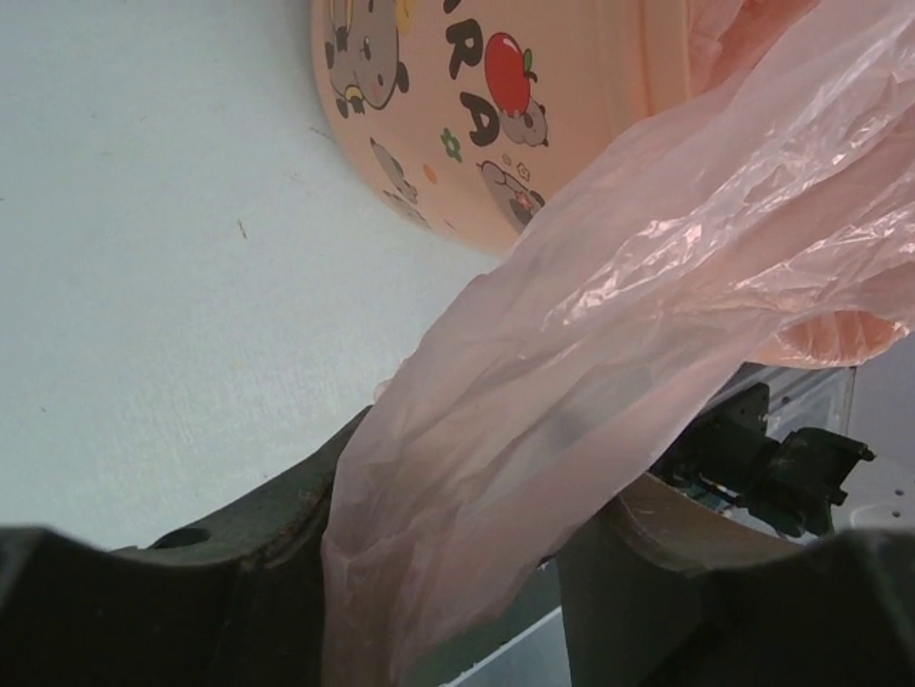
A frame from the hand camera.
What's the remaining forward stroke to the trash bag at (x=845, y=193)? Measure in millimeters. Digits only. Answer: 12
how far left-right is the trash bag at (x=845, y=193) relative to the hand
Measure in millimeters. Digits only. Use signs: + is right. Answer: +71
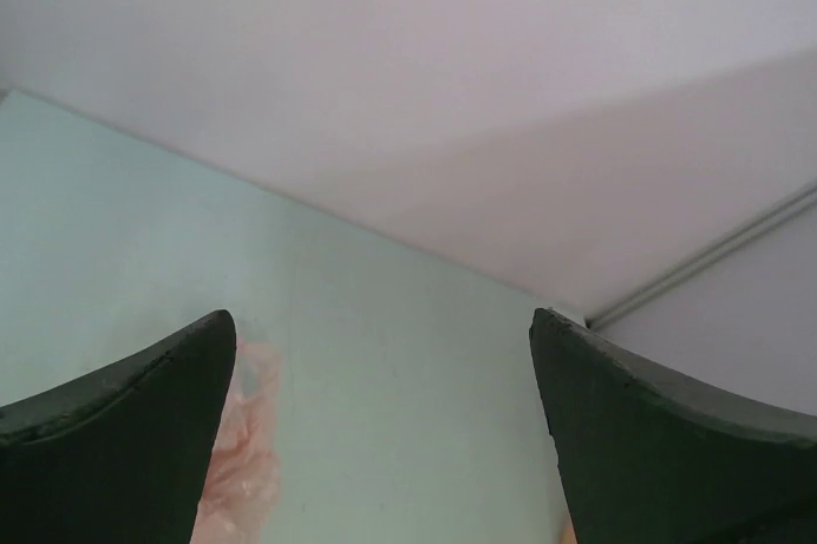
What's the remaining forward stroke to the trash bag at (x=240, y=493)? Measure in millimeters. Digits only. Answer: 54
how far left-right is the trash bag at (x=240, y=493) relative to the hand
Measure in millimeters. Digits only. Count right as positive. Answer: -137
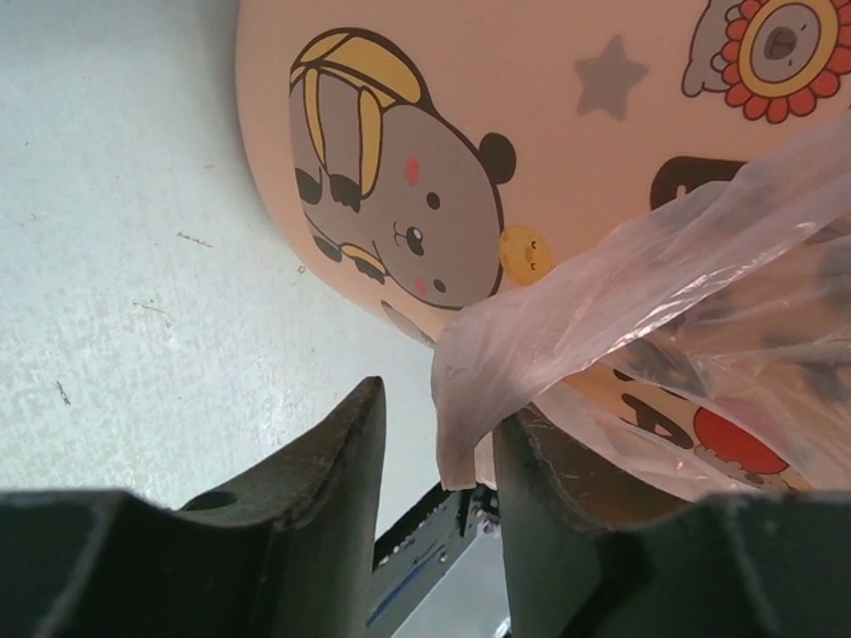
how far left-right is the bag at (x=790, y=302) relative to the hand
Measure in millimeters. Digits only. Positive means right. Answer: +63
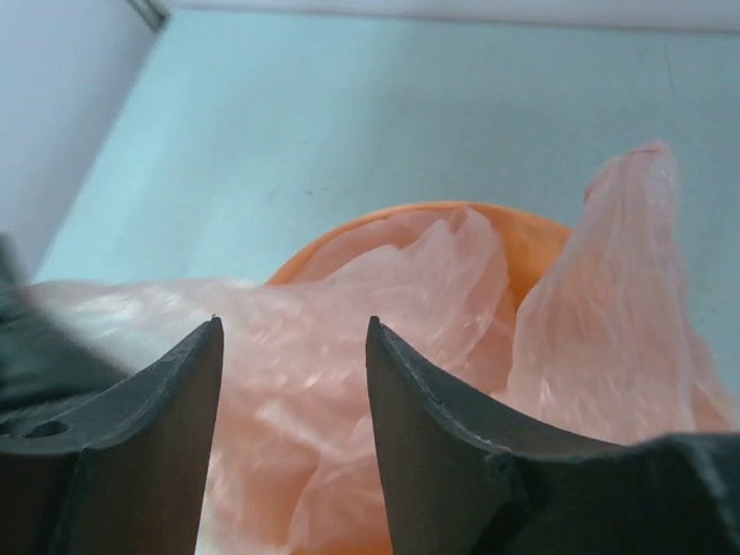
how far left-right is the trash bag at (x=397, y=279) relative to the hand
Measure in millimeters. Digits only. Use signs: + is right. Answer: +49
